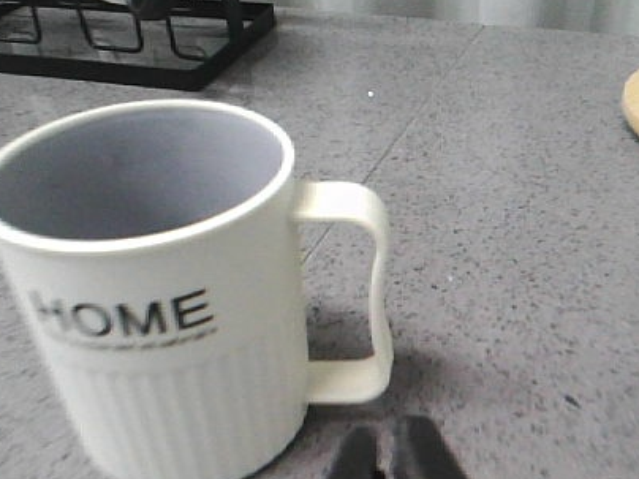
- With the gripper opened to 0.23 m, will the cup located at [136, 220] fit between the fingers?
- yes
